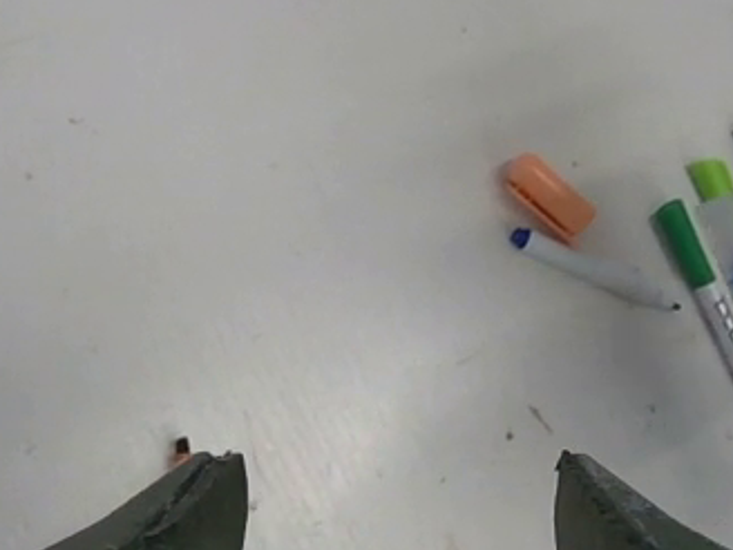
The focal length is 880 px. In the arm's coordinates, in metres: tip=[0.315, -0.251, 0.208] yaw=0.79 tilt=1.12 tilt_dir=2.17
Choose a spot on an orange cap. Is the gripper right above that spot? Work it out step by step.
Orange cap: at (562, 211)
Where the gripper would land: (218, 512)
Error right in the picture ≈ 0.134 m
Error up in the picture ≈ 0.125 m
Picture right, in the arm's axes = (cos(yaw), sin(yaw)) = (cos(0.79), sin(0.79)) = (0.704, 0.710)
Picture up, in the arm's axes = (-sin(yaw), cos(yaw)) = (-0.710, 0.704)
Move = error right × picture right + error up × picture up = 0.134 × (0.704, 0.710) + 0.125 × (-0.710, 0.704) = (0.006, 0.183) m
Target = tip + move = (0.315, -0.251) + (0.006, 0.183) = (0.321, -0.068) m
Distance to move = √(0.006² + 0.183²) = 0.183 m
Lined up (within 0.02 m)? 0.183 ≥ 0.02, so no
